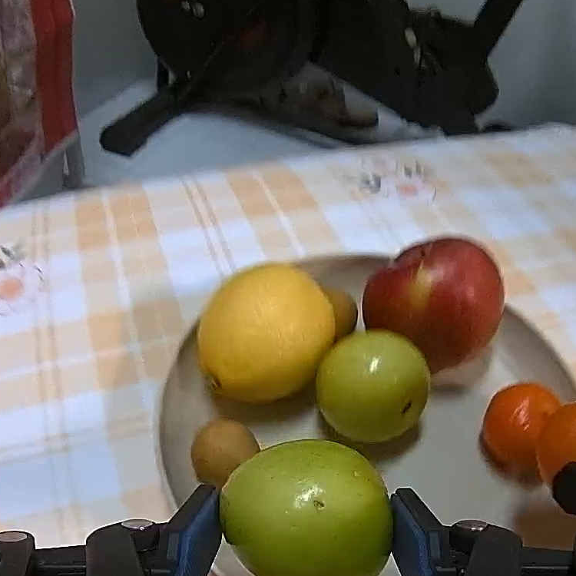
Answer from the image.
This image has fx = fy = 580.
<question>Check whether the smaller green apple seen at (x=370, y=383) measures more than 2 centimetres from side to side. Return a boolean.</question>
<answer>True</answer>
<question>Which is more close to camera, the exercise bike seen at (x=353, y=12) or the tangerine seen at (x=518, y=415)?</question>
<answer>tangerine</answer>
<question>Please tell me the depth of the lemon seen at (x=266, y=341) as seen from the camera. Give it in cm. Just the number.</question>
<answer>23.1</answer>
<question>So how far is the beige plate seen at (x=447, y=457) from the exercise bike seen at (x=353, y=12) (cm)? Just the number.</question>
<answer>104.7</answer>
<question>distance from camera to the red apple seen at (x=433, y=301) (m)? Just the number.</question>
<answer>0.239</answer>
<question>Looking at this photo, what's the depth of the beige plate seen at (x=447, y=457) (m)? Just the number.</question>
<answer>0.251</answer>
